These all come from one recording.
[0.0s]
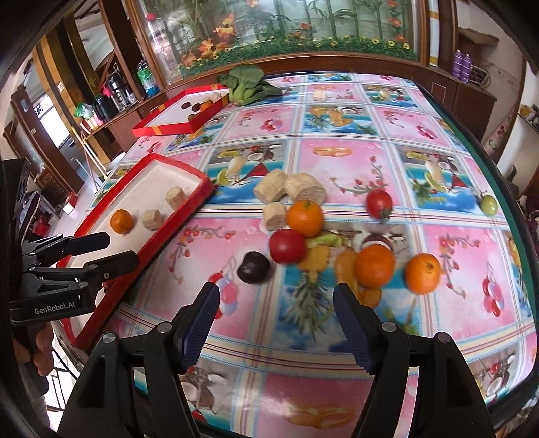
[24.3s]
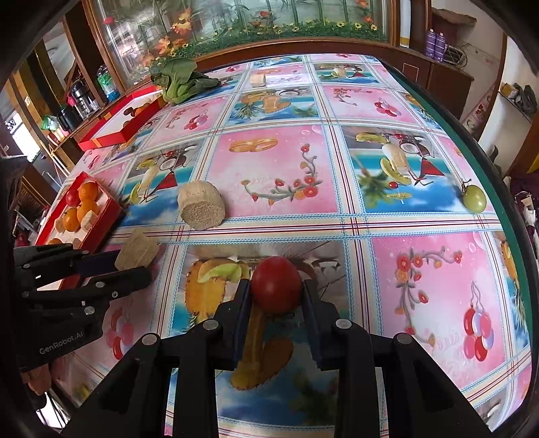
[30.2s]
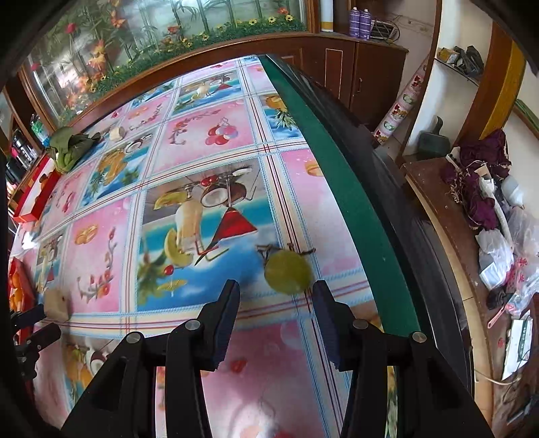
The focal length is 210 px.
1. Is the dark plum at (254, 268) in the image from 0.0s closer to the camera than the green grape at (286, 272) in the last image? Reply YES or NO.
NO.
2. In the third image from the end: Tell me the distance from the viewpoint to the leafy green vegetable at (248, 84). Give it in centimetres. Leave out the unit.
37.8
